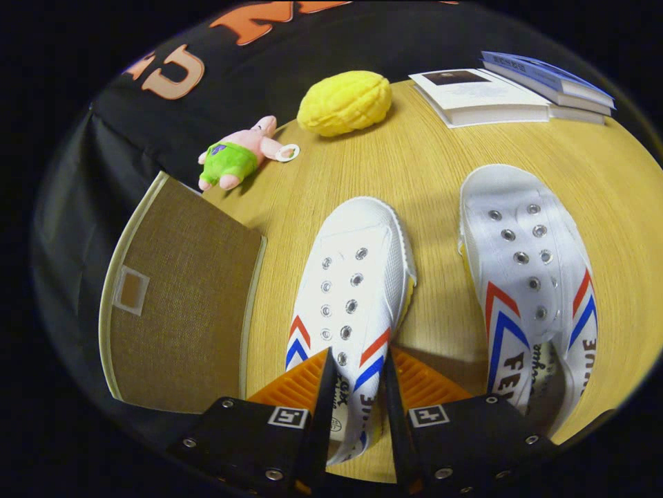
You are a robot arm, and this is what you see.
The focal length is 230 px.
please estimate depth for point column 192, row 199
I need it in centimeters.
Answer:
Roughly 20.5 centimeters from the viewpoint.
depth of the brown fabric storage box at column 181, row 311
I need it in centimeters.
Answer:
It's 17.6 centimeters away.
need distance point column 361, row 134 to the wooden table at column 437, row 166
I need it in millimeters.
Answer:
approx 156 millimeters
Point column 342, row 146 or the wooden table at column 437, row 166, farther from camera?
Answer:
Point column 342, row 146 is further.
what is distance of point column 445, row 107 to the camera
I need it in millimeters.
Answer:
That's 197 millimeters.
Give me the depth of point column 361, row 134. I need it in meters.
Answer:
Depth: 0.307 meters.
